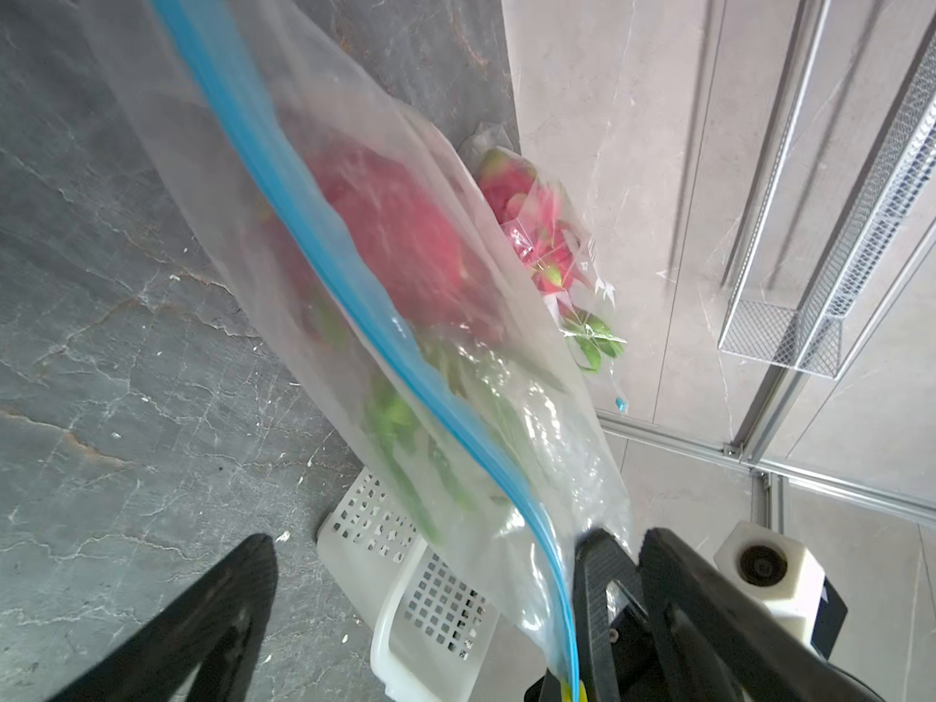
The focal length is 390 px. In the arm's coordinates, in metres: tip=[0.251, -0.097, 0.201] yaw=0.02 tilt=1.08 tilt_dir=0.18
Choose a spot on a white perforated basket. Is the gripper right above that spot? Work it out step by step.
White perforated basket: pixel (431, 618)
Where the gripper would land: (94, 385)
Error right in the picture ≈ 0.209 m
Error up in the picture ≈ -0.355 m
Picture right, in the arm's axes = (cos(yaw), sin(yaw)) = (cos(0.02), sin(0.02)) = (1.000, 0.020)
Picture up, in the arm's axes = (-sin(yaw), cos(yaw)) = (-0.020, 1.000)
Move = error right · picture right + error up · picture up = 0.209 · (1.000, 0.020) + (-0.355) · (-0.020, 1.000) = (0.216, -0.351) m
Goal = tip + move = (0.251, -0.097) + (0.216, -0.351) = (0.467, -0.448) m
Distance to move = √(0.216² + (-0.351)²) = 0.412 m
Lined up (within 0.02 m)? 0.412 ≥ 0.02, so no
